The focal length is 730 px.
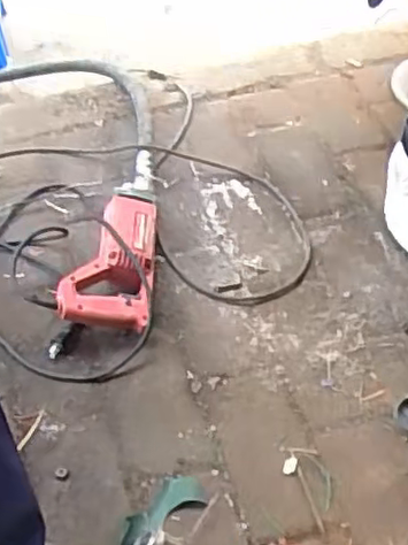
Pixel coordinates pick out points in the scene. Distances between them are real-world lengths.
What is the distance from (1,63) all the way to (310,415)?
141.1cm

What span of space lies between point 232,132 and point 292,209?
29.5 centimetres

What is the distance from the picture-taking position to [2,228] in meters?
1.300

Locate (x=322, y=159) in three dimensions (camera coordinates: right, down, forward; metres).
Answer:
(0.229, -0.219, 1.420)

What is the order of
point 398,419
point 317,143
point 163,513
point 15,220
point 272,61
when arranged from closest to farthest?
1. point 163,513
2. point 398,419
3. point 15,220
4. point 317,143
5. point 272,61

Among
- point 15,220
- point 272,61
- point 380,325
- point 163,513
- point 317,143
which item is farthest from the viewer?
point 272,61

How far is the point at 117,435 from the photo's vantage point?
1010 millimetres

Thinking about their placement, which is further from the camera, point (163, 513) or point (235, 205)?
point (235, 205)

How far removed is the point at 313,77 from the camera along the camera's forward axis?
5.253ft

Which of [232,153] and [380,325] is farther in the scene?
[232,153]

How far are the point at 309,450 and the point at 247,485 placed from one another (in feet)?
0.331

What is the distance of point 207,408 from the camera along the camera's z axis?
1040mm

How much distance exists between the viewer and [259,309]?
1.153m

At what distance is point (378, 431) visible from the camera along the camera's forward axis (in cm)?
101.2

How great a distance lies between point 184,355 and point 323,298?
24.9cm

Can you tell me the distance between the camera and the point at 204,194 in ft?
4.389

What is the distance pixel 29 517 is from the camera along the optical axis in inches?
13.82

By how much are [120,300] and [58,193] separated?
34.4 cm

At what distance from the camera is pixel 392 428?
3.325 ft

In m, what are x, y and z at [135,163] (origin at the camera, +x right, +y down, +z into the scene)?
(-0.130, -0.203, 1.361)

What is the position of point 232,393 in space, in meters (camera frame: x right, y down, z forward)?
(0.041, 0.176, 1.052)

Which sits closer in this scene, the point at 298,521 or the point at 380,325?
the point at 298,521

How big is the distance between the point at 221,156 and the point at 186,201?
0.153 m
